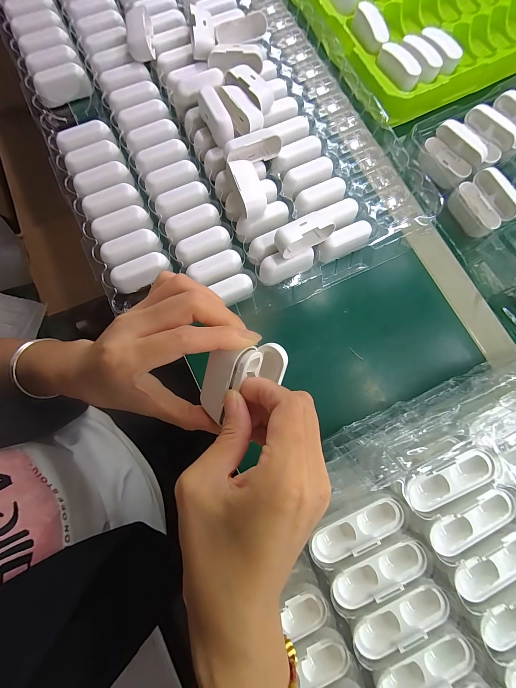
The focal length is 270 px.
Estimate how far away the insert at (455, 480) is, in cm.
19.4
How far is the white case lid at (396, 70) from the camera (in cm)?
34.5
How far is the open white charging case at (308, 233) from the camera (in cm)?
28.9
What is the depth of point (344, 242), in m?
0.300
